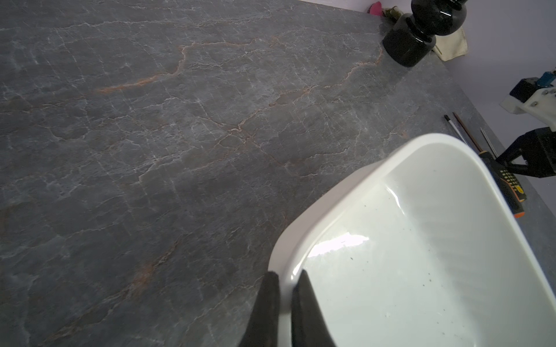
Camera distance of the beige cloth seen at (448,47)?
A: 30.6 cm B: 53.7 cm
B
